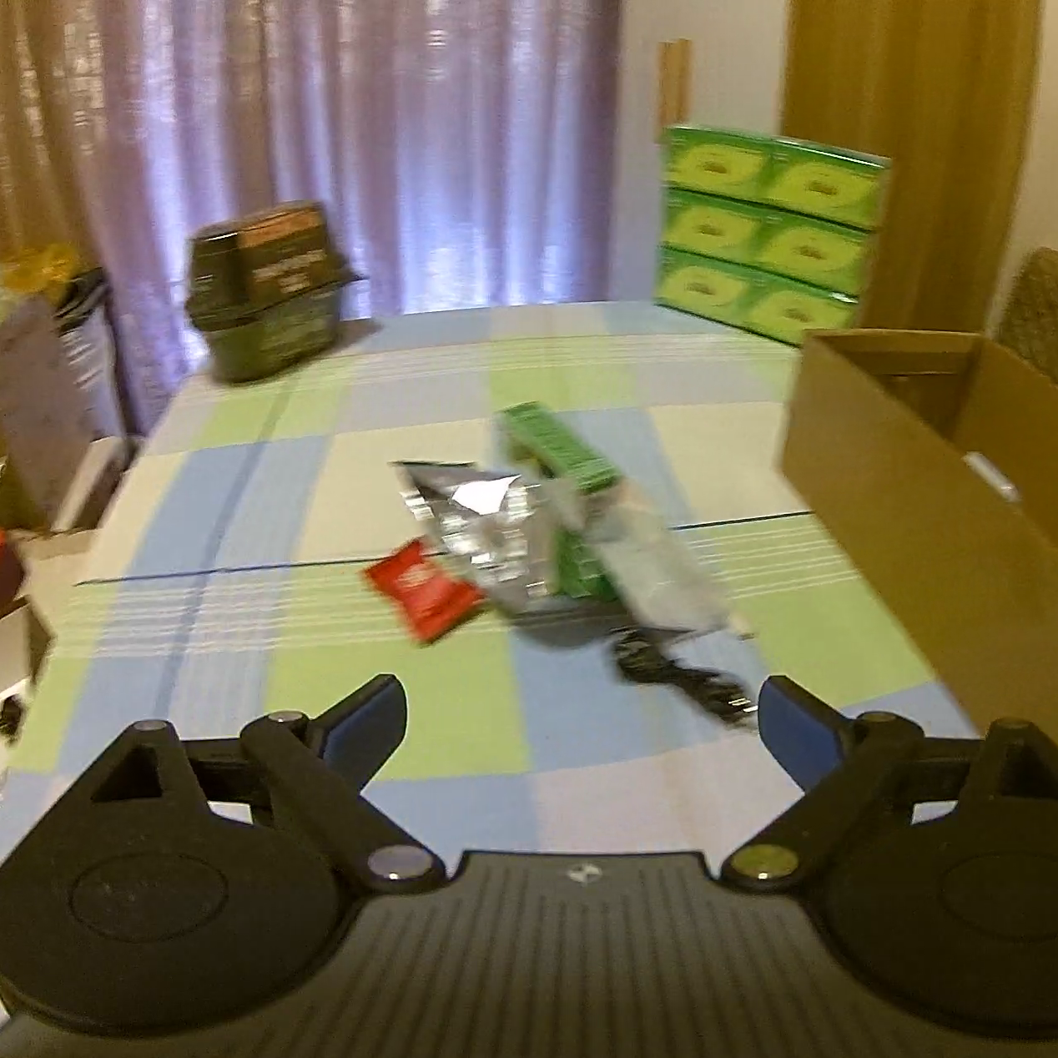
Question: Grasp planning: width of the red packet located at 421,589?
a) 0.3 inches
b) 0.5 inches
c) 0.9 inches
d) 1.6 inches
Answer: d

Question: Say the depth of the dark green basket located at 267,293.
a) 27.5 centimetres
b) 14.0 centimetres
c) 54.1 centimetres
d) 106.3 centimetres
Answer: c

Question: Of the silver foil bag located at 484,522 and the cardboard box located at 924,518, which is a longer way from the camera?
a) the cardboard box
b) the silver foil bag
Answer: b

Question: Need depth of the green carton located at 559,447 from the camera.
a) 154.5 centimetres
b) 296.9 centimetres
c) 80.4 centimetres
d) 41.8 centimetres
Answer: d

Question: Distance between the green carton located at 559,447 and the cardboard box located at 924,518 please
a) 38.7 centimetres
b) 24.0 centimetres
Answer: b

